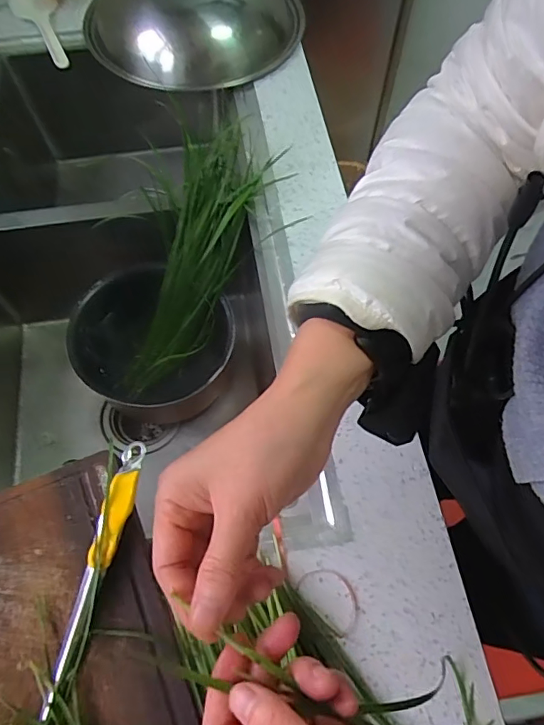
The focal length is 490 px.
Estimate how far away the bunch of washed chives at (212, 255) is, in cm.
64.1
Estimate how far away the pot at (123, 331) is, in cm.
68.1
